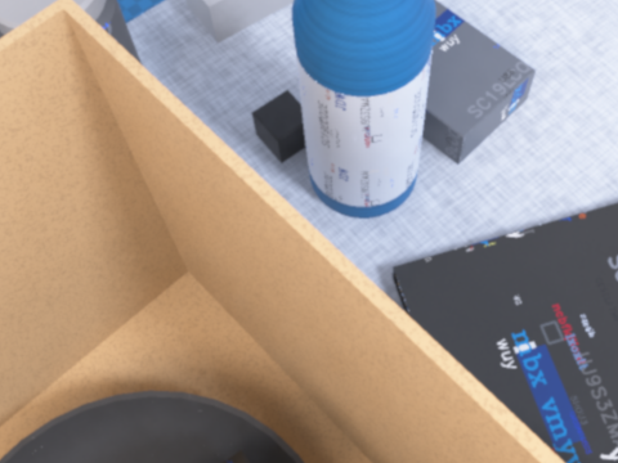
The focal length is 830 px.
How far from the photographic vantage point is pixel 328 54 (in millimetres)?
358

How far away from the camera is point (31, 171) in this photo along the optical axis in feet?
1.053

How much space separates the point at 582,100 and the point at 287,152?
0.612 feet

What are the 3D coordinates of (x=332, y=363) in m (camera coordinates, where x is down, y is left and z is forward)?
(0.052, -0.009, 0.325)

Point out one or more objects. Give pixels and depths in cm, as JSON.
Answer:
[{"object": "block", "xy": [281, 126], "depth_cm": 48.4}, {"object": "bottle", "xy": [363, 53], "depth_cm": 35.3}]

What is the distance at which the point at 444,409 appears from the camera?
241mm

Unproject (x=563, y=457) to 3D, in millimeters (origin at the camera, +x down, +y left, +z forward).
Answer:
(111, -125, 402)

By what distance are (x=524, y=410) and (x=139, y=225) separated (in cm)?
21.1

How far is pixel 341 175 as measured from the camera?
44.4 cm

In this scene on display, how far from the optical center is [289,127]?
0.483m

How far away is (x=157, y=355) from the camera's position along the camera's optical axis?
0.451 metres

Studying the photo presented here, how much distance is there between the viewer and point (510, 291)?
17.40 inches

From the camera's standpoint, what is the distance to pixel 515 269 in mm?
447
